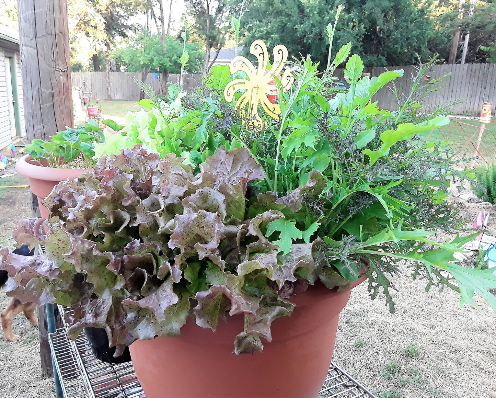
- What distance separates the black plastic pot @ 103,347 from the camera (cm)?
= 100.9
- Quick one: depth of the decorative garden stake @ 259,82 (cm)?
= 92.8
